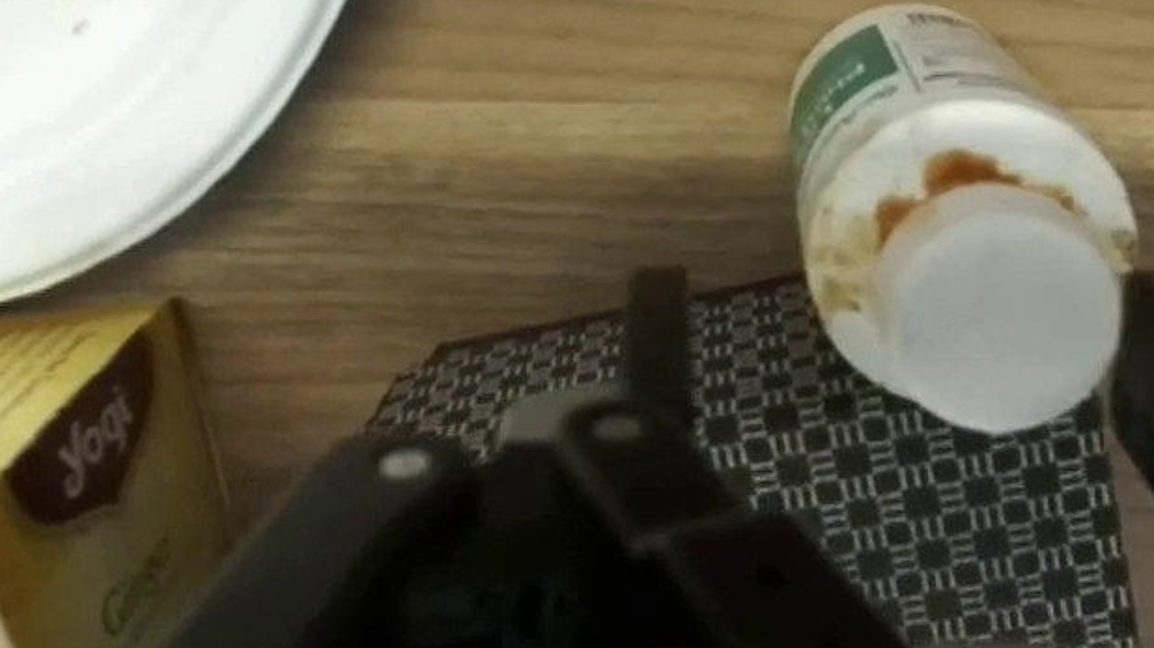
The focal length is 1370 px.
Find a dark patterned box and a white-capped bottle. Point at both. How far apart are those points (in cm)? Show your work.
Dark patterned box: pixel (938, 527), depth ≈ 20.0 cm
White-capped bottle: pixel (955, 230), depth ≈ 15.4 cm
Offset across the image ≈ 4.6 cm
Depth offset = 20.0 - 15.4 = 4.6 cm
Distance = sqrt(offset across the image^2 + depth offset^2) = sqrt(4.6^2 + 4.6^2) = 6.5 cm
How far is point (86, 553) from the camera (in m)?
0.218
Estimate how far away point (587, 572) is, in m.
0.116
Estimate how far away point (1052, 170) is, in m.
0.167
